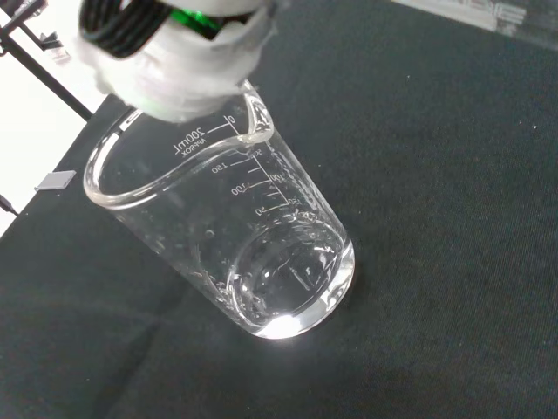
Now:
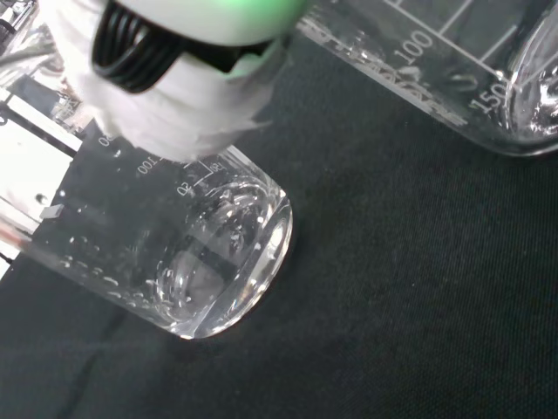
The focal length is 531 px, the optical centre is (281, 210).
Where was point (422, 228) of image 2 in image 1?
[470, 301]
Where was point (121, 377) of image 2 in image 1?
[185, 354]
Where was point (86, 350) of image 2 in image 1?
[141, 321]
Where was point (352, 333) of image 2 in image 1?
[410, 368]
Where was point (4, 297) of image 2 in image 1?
[22, 242]
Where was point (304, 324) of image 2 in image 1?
[367, 351]
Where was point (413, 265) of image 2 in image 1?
[462, 329]
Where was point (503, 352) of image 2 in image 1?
[526, 408]
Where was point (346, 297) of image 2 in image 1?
[405, 339]
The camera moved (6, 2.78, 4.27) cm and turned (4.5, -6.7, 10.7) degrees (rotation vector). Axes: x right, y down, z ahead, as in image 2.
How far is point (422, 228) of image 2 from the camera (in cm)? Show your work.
Match in image 1: (470, 301)
Lens distortion: small
Without the rotation = (470, 301) rotated by (-4.5, 6.7, -10.7) degrees = (565, 305)
Parallax in x = 565 - 422 = 143 px
Pixels from centre = 565 - 281 = 284 px
Depth = (focal length · move right - pixels from centre · move ahead) / parallax = (531 · 6 - 284 · 4.27) / 143 = (3186 - 1212.68) / 143 = 1973.32 / 143 = 13.8 cm
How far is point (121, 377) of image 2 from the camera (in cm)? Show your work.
Match in image 1: (185, 354)
Lens distortion: small
Without the rotation = (185, 354) rotated by (-4.5, 6.7, -10.7) degrees = (279, 408)
Parallax in x = 279 - 121 = 158 px
Pixels from centre = 279 - 281 = -2 px
Depth = (focal length · move right - pixels from centre · move ahead) / parallax = (531 · 6 - (-2) · 4.27) / 158 = (3186 - (-8.54)) / 158 = 3194.54 / 158 = 20.2 cm
